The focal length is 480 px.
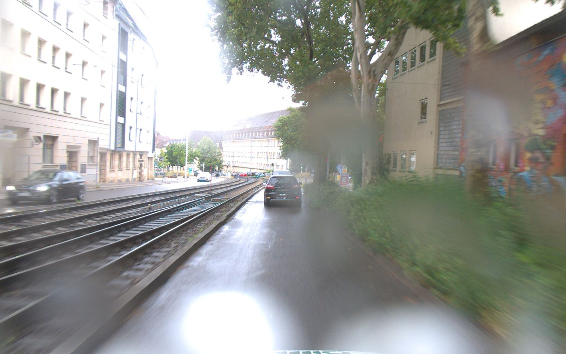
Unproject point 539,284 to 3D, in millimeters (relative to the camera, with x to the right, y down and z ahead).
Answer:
(2221, 926, 4203)

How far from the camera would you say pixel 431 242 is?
6539 mm

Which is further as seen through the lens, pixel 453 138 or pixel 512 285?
pixel 453 138

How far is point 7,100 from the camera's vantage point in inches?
1135

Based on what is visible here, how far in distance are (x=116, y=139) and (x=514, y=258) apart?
4674 cm

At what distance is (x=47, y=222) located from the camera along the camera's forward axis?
1415cm

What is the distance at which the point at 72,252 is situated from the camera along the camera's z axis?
30.2 feet

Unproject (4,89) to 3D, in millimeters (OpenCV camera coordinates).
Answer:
(-17168, -4884, 28837)

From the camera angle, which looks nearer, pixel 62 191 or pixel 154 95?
pixel 62 191

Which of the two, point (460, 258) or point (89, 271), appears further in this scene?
point (89, 271)

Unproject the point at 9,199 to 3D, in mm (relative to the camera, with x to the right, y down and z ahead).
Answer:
(-13892, 1213, 23814)

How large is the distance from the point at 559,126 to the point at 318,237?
20.8ft

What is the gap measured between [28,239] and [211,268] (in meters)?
5.10

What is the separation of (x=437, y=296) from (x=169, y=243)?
6523 mm

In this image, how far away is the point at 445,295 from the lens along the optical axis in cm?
554

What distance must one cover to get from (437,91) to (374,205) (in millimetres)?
17054

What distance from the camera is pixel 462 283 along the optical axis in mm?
5262

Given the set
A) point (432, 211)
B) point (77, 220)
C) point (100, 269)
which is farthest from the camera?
point (77, 220)

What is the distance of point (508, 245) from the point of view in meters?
5.12

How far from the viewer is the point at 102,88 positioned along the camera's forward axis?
43388 mm

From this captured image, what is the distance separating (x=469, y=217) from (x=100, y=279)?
16.6ft

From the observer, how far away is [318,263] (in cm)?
837

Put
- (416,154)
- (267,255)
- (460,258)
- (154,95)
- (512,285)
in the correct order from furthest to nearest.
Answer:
(154,95) > (416,154) > (267,255) > (460,258) > (512,285)
